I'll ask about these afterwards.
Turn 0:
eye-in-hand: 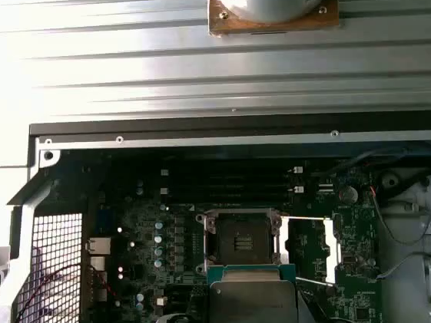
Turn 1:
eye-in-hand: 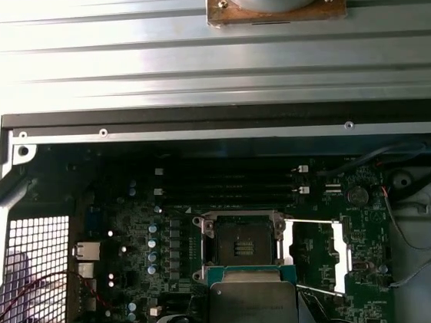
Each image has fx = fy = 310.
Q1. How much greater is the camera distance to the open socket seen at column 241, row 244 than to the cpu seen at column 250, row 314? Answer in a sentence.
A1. Measured from the camera, the open socket seen at column 241, row 244 sits behind the cpu seen at column 250, row 314 by 15.4 cm.

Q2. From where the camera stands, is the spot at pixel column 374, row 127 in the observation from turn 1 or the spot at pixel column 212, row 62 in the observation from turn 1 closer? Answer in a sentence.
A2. Weighing the spot at pixel column 374, row 127 in the observation from turn 1 against the spot at pixel column 212, row 62 in the observation from turn 1 for camera distance, the nearer is the spot at pixel column 374, row 127 in the observation from turn 1.

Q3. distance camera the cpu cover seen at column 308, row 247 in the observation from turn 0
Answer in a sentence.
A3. The range from the camera to the cpu cover seen at column 308, row 247 in the observation from turn 0 is 32.4 cm.

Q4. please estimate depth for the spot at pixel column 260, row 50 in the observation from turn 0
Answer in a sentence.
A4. The camera is separated from the spot at pixel column 260, row 50 in the observation from turn 0 by 37.3 cm.

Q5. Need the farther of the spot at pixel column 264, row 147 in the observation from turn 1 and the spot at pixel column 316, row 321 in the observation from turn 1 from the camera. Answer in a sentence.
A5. Ranking the spot at pixel column 264, row 147 in the observation from turn 1 and the spot at pixel column 316, row 321 in the observation from turn 1 by depth, the farther comes out as the spot at pixel column 264, row 147 in the observation from turn 1.

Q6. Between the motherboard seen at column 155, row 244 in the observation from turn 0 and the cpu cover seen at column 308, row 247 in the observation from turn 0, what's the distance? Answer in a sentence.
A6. In the real scene, the motherboard seen at column 155, row 244 in the observation from turn 0 and the cpu cover seen at column 308, row 247 in the observation from turn 0 are separated by 16.6 cm, point to point.

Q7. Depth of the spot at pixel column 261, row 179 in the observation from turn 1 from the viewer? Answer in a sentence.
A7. From the lens, the spot at pixel column 261, row 179 in the observation from turn 1 is about 31.0 cm away.

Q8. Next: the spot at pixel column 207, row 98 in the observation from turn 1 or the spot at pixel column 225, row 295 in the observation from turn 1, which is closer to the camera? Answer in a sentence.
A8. Out of the spot at pixel column 207, row 98 in the observation from turn 1 and the spot at pixel column 225, row 295 in the observation from turn 1, closest to the camera is the spot at pixel column 225, row 295 in the observation from turn 1.

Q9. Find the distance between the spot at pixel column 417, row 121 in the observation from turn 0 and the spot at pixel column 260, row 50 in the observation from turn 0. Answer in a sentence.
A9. The actual distance between the spot at pixel column 417, row 121 in the observation from turn 0 and the spot at pixel column 260, row 50 in the observation from turn 0 is close to 23.0 cm.

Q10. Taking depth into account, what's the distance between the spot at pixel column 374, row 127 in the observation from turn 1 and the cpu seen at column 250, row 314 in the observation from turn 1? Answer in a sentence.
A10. A straight line from the spot at pixel column 374, row 127 in the observation from turn 1 to the cpu seen at column 250, row 314 in the observation from turn 1 would be 11.7 cm long.

